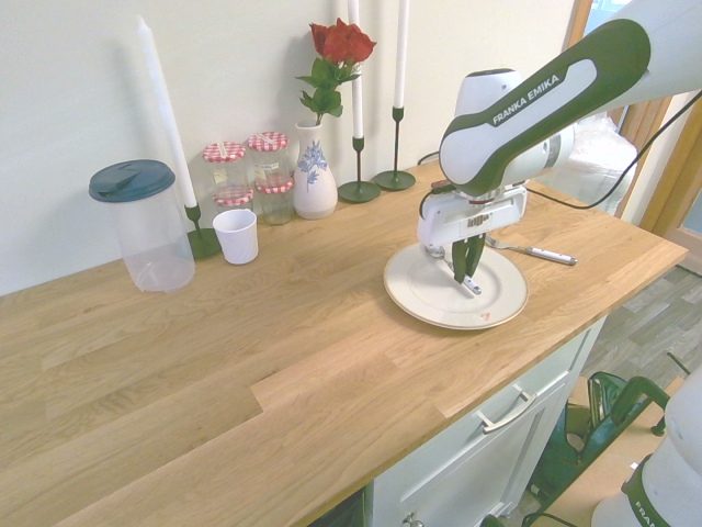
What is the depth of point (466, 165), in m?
0.51
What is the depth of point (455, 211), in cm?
67.3
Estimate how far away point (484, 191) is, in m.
0.52
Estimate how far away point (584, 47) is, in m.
0.38
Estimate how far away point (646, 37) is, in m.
0.35
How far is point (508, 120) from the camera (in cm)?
45.2
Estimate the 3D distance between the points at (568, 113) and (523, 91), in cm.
5.2
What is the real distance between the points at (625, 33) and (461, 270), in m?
0.45
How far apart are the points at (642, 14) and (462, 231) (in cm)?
38.0
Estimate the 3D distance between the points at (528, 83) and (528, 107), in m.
0.02
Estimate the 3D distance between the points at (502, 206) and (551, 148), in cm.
19.1
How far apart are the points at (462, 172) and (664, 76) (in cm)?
20.6
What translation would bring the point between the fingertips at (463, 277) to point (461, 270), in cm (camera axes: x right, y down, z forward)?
-1.0, -1.2, -2.5
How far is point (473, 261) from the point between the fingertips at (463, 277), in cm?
3.9
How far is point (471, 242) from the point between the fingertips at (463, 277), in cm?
7.3
